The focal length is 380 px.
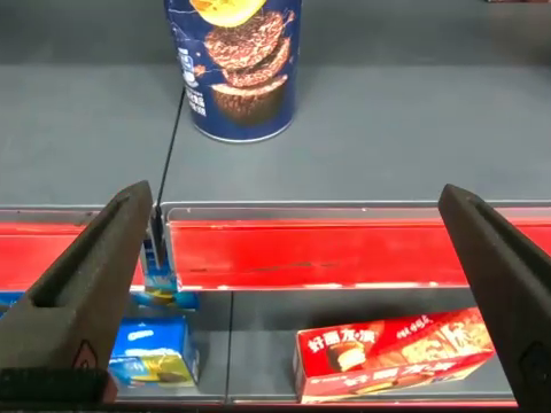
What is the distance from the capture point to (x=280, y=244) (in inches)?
7.68

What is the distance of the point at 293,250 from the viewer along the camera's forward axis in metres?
0.197

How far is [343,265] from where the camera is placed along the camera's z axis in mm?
203

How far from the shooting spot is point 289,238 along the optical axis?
193 mm

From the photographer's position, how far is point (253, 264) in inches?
7.91

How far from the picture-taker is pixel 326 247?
0.197 metres

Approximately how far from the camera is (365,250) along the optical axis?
0.198 meters

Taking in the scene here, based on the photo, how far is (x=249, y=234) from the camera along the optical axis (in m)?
0.192

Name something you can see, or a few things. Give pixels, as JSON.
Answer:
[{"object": "blue can", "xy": [233, 63]}]
